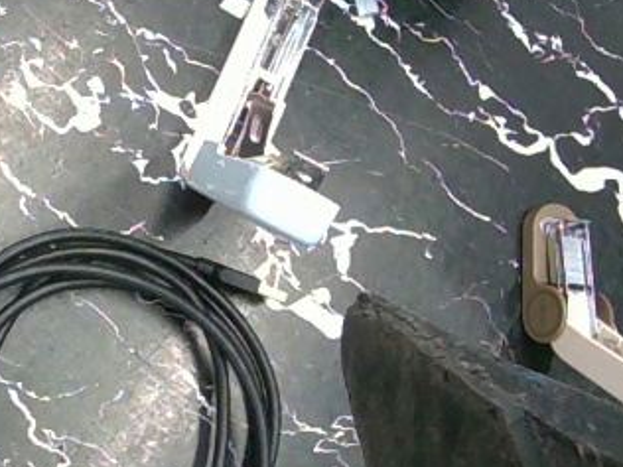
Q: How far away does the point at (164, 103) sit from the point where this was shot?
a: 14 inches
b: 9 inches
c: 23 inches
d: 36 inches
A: a
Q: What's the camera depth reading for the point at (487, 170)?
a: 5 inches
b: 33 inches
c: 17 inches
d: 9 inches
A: c
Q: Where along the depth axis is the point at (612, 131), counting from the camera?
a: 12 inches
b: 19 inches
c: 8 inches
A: b
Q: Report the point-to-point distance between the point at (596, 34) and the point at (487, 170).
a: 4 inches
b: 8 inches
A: a
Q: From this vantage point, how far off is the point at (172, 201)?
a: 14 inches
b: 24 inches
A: a
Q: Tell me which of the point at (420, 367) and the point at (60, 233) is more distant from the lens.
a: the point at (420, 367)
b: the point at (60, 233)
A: b
